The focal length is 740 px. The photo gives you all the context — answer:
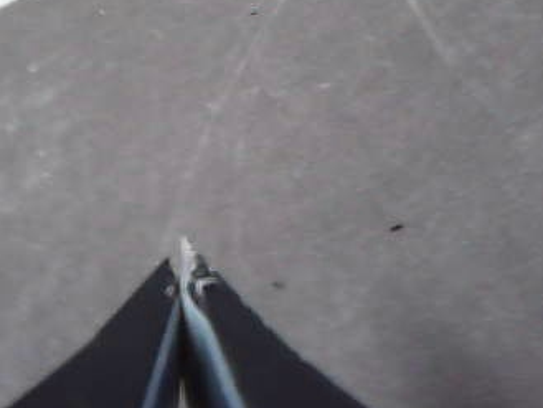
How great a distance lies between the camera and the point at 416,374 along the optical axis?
0.257m

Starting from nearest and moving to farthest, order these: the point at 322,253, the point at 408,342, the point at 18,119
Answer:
the point at 408,342 → the point at 322,253 → the point at 18,119

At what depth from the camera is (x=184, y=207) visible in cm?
36.6

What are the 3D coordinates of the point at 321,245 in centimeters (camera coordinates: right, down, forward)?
(2.0, 1.7, 31.5)

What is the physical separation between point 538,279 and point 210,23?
1.038ft

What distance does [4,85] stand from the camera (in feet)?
1.866

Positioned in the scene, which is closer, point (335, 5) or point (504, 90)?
point (504, 90)

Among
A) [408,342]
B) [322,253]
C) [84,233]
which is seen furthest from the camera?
[84,233]

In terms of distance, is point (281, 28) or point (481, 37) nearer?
point (481, 37)

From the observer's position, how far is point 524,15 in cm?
38.5

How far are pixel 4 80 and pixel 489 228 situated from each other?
0.423 meters

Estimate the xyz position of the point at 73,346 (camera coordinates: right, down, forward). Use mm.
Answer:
(-85, 61, 321)

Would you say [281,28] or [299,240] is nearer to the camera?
[299,240]

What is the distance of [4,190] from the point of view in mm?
442

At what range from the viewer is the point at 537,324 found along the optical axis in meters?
0.256

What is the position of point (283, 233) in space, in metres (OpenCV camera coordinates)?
(0.005, 0.013, 0.327)

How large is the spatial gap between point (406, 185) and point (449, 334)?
0.078 meters

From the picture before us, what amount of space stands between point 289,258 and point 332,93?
11.6 cm

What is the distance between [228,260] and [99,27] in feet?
1.090

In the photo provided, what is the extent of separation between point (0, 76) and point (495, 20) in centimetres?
38.7

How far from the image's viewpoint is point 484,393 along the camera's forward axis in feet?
0.802

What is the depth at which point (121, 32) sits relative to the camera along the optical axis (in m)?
0.562

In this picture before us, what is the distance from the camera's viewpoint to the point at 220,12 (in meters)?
0.524
